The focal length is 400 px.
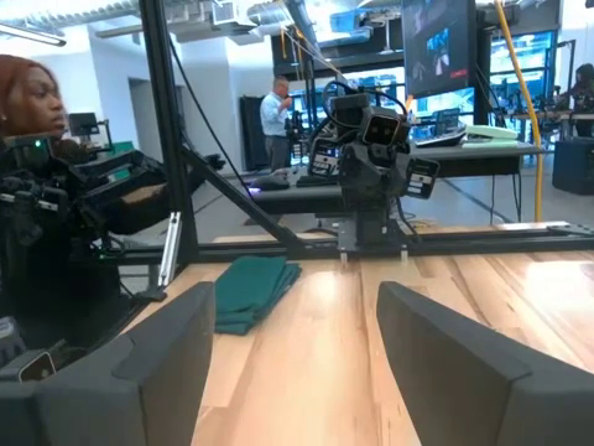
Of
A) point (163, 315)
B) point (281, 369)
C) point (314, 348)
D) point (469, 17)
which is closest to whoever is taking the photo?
point (163, 315)

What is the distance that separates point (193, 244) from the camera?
0.792m

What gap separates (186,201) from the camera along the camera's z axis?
0.761 meters

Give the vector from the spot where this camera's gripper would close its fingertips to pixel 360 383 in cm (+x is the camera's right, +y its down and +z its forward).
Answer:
(6.1, 14.1, 29.5)

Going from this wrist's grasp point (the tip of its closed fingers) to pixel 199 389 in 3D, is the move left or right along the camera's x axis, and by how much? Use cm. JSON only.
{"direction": "left", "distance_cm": 2.3}

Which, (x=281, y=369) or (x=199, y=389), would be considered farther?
(x=281, y=369)

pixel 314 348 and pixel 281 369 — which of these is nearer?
pixel 281 369

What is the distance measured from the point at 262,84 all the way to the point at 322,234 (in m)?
4.523

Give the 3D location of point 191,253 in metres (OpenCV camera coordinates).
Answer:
(-0.214, 0.061, 0.792)

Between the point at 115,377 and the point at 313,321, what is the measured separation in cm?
49.4

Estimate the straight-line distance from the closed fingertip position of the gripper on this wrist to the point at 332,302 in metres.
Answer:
0.488

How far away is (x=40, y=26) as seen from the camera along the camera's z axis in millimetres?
4533

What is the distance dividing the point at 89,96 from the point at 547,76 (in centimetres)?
541.9

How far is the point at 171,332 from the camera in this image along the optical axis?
7.2cm

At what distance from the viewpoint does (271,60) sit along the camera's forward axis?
503.6cm

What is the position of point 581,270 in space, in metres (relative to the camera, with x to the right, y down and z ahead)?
(0.426, 0.072, 0.636)

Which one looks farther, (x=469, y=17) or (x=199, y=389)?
(x=469, y=17)

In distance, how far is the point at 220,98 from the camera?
503.7 centimetres

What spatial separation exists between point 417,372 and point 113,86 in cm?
577.8

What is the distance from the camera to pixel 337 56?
5.086 metres

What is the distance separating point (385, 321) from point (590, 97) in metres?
5.534

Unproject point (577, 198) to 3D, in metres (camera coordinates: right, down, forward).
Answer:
(2.854, -0.246, 4.319)

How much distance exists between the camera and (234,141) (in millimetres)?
5145

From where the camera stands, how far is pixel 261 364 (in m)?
0.444

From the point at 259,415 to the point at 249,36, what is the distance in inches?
208.09

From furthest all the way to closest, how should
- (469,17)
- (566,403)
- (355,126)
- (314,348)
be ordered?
1. (469,17)
2. (355,126)
3. (314,348)
4. (566,403)

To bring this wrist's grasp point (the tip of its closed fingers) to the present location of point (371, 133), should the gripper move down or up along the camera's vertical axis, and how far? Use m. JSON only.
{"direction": "up", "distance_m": 0.148}
